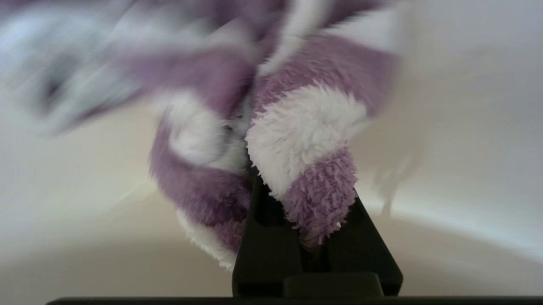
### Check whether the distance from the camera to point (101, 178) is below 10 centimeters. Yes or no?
no

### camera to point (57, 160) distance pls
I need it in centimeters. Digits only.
22.4

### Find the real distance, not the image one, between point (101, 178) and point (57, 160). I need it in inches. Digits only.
1.5

